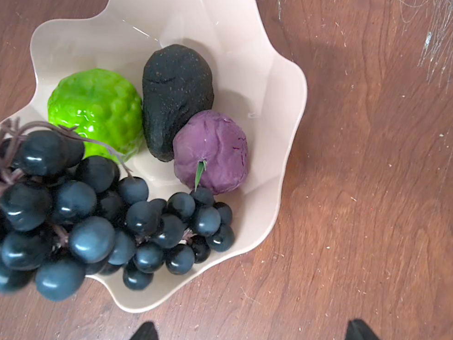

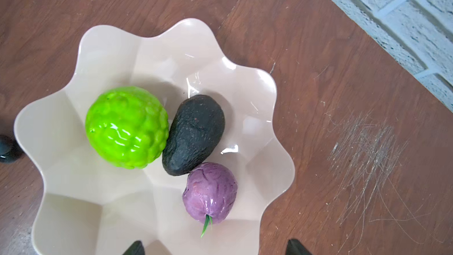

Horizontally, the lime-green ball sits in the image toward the left.
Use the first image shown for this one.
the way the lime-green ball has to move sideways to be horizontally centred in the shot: right.
